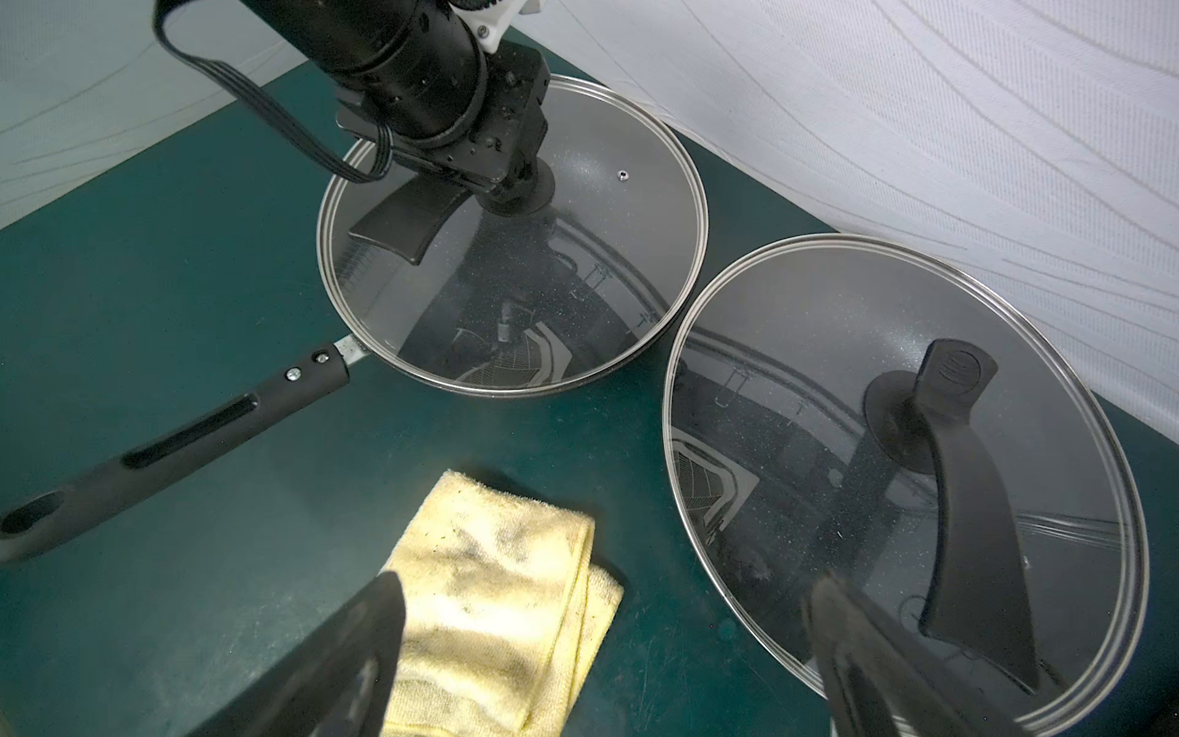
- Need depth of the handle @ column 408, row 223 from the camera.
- approx. 23.3 centimeters
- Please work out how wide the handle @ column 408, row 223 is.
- approx. 5.0 centimeters
